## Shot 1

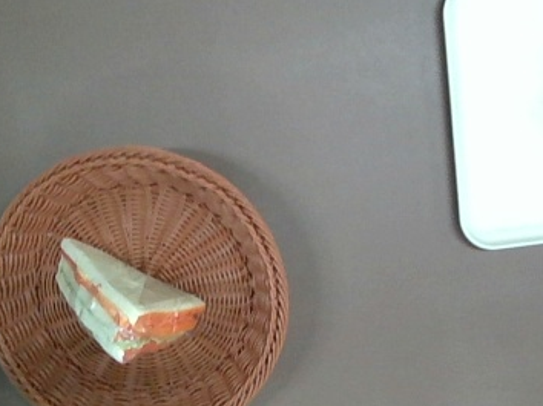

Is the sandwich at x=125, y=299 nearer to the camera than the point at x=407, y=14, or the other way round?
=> the sandwich at x=125, y=299
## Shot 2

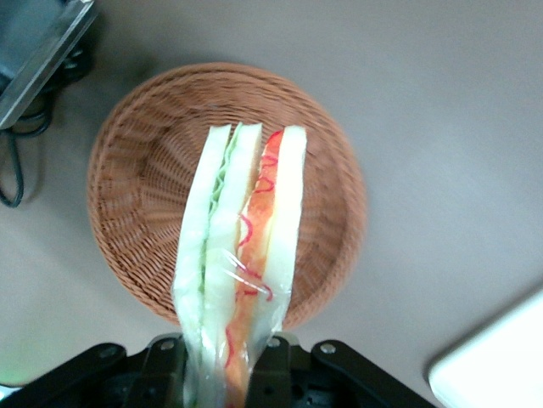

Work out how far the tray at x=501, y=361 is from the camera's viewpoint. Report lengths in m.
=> 0.403 m
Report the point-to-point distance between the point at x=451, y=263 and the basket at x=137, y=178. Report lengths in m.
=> 0.377 m
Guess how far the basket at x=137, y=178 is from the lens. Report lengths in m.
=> 0.379 m
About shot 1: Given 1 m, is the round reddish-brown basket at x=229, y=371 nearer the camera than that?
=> yes
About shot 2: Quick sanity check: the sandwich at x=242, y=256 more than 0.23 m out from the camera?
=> no
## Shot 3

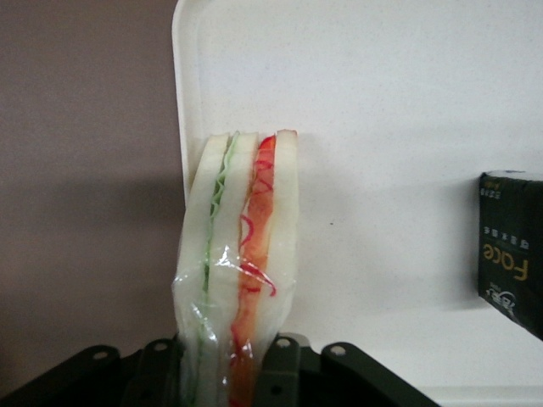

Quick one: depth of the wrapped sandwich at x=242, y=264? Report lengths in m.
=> 0.123 m
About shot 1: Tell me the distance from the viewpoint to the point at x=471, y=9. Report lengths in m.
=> 0.573 m
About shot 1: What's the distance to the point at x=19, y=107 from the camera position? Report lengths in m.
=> 0.594 m
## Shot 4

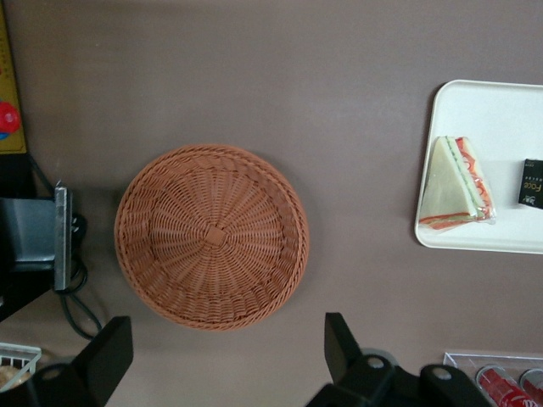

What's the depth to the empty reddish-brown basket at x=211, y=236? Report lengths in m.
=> 0.530 m
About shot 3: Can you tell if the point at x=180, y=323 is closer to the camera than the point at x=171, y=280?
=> yes
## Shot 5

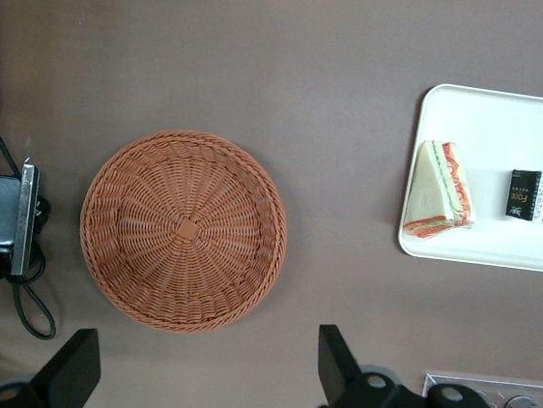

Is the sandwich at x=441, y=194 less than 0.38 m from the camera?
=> no
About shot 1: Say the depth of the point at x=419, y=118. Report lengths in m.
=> 0.588 m
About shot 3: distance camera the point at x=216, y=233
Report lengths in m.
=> 0.128 m
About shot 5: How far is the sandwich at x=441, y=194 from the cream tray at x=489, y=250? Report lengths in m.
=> 0.174 m
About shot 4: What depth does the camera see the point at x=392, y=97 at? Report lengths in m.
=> 0.504 m
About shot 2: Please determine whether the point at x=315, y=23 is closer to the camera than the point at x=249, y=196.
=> no
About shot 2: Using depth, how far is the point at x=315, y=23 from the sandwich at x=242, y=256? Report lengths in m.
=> 0.293 m
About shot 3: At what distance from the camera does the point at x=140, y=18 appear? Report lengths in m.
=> 0.181 m
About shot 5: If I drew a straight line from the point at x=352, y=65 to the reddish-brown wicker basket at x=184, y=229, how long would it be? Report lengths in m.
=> 0.350 m
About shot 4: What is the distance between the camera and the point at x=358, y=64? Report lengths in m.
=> 0.494 m
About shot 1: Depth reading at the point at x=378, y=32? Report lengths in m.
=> 0.579 m
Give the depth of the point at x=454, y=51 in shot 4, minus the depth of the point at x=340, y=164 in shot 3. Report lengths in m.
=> 0.302 m
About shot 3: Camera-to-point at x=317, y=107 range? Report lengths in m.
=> 0.184 m
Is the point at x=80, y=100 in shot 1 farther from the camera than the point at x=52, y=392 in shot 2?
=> yes
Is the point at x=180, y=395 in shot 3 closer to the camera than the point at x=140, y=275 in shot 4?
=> yes
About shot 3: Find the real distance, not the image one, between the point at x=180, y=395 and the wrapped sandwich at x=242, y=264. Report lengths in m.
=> 0.050 m
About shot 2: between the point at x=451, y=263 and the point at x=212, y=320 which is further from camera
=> the point at x=451, y=263
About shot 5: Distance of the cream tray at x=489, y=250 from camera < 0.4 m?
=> no
